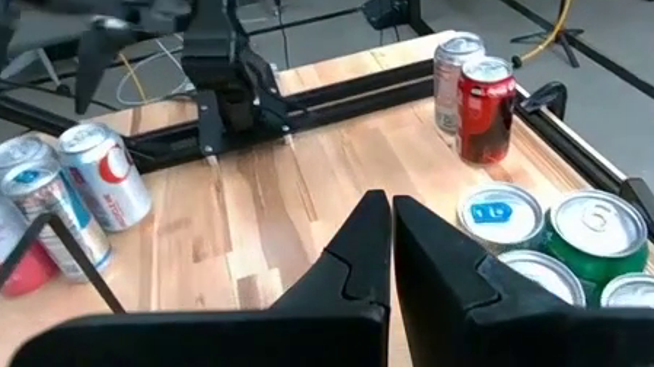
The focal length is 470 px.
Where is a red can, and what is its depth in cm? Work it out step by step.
Pixel: (487, 79)
Edge pixels: (485, 164), (488, 57)
Span in pixels = sqrt((488 - 485)**2 + (164 - 57)**2) = 107 px
Real span ~ 13.0 cm
Depth = focal length * real span / span in pixels = 470 * 13.0 / 107 = 57.1 cm
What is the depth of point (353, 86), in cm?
74.1
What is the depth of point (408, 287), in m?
0.087
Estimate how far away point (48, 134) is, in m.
0.571
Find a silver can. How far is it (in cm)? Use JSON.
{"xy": [536, 265], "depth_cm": 25.9}
